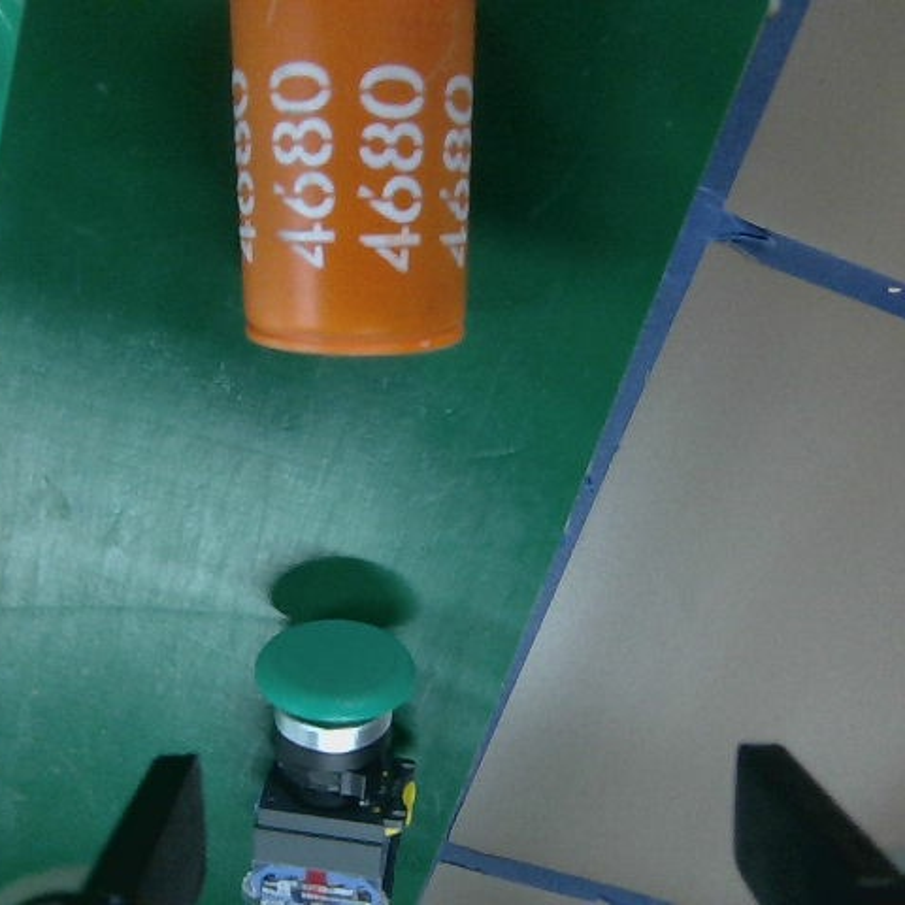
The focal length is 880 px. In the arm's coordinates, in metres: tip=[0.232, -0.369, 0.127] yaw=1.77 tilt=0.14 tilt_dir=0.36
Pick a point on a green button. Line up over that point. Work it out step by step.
Green button: pixel (332, 670)
Going straight down, the gripper lands at: (438, 616)
Offset right in the picture ~ -0.027 m
Offset up in the picture ~ -0.006 m
Picture right, in the arm's axes = (cos(yaw), sin(yaw)) = (cos(1.77), sin(1.77)) = (-0.198, 0.980)
Picture up, in the arm's axes = (-sin(yaw), cos(yaw)) = (-0.980, -0.198)
Move = offset right * picture right + offset up * picture up = -0.027 * (-0.198, 0.980) + (-0.006) * (-0.980, -0.198) = (0.011, -0.025) m
Target = tip + move = (0.232, -0.369) + (0.011, -0.025) = (0.243, -0.394) m
Distance to move = sqrt(0.011**2 + (-0.025)**2) = 0.027 m
Lined up already (within 0.02 m)? 0.027 >= 0.02, so no
